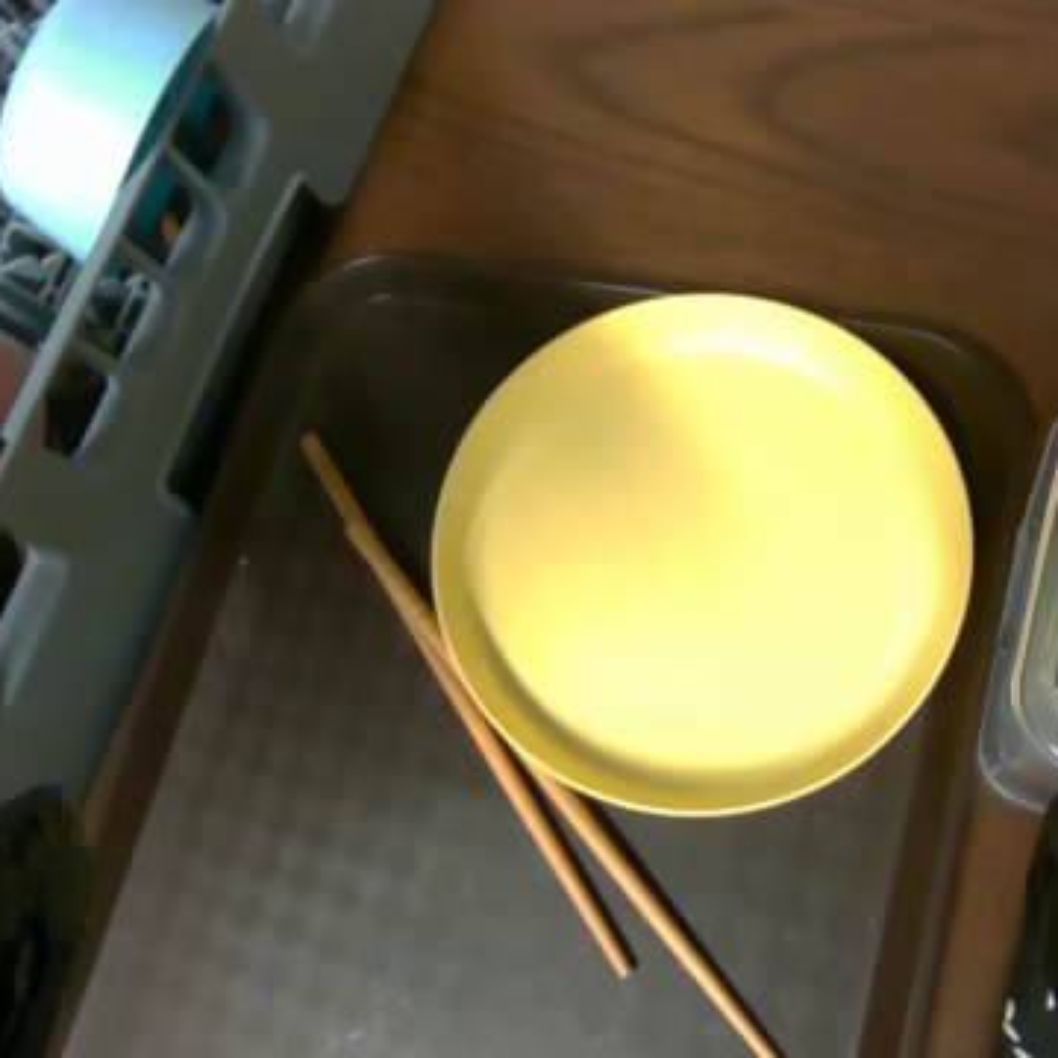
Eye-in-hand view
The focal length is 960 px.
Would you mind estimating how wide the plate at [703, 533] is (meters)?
0.187
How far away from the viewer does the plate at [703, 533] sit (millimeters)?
349
